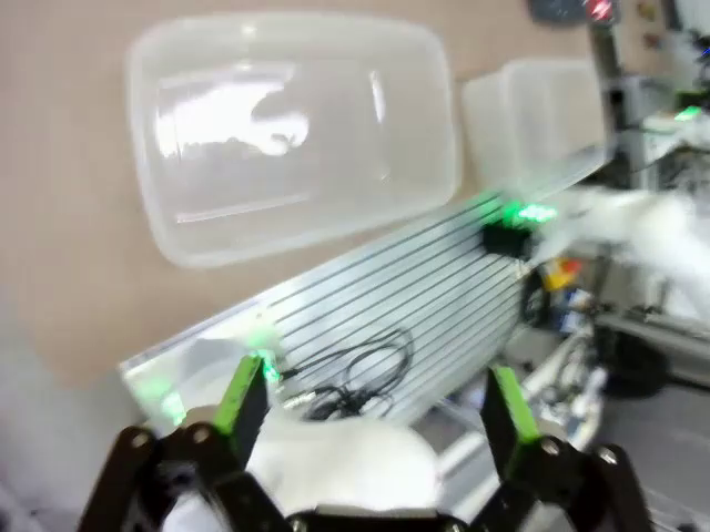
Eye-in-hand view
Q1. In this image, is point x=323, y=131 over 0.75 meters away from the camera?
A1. No

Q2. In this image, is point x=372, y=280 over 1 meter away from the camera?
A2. No

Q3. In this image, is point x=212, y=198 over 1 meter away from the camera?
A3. No

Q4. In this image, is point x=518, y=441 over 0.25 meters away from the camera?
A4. No

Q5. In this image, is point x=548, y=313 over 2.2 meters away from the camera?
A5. No

